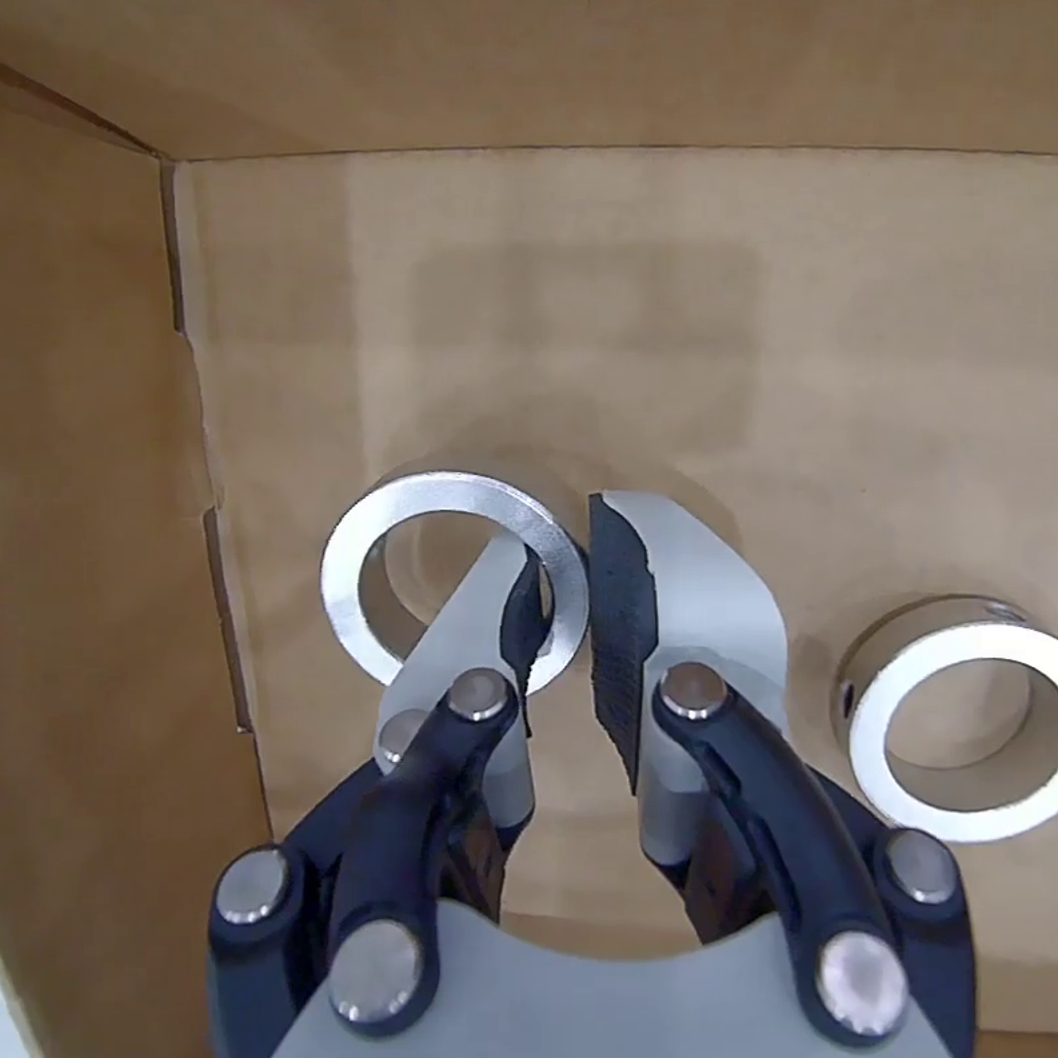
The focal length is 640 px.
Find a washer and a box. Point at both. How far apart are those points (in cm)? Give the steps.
Washer: pixel (994, 798), depth ~ 12.9 cm
Box: pixel (1053, 236), depth ~ 11.2 cm
Offset in the image plane ~ 10.9 cm
Depth offset = 12.9 - 11.2 = 1.7 cm
Straight-line distance = sqrt(offset in the image plane**2 + depth offset**2) = sqrt(10.9**2 + 1.7**2) = 11.0 cm
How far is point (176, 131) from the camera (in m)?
0.115
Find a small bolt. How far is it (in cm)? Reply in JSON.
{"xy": [691, 691], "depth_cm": 8.5}
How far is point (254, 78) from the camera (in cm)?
9.7
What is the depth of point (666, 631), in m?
0.096
